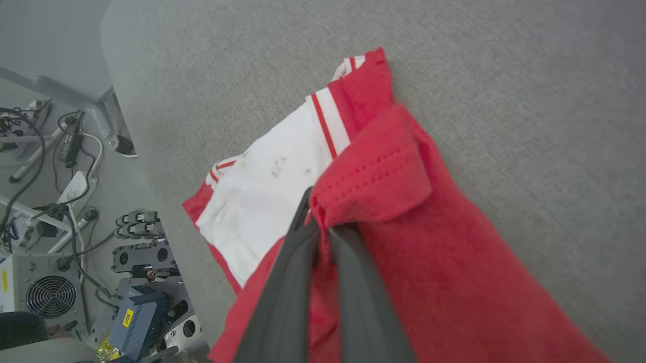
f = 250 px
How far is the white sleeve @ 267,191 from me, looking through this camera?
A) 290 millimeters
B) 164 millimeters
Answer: B)
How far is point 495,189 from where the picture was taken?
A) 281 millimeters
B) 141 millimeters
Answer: B)
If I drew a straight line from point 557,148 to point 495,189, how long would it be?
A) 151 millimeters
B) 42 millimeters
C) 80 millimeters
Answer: B)
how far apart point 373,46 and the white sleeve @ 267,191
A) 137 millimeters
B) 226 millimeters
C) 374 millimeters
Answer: A)
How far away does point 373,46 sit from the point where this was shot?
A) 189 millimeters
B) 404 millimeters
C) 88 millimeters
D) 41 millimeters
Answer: A)
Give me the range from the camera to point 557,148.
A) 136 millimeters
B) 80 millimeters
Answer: A)
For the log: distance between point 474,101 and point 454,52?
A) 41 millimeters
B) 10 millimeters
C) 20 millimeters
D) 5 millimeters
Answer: A)
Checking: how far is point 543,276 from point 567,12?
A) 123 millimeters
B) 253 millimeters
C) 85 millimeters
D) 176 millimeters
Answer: D)
